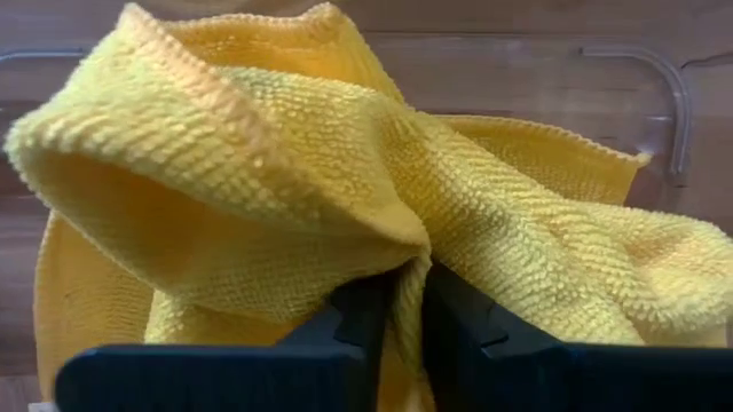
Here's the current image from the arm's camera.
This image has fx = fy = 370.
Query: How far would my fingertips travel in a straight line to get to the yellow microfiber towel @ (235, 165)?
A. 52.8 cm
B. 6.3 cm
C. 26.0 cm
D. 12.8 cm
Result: B. 6.3 cm
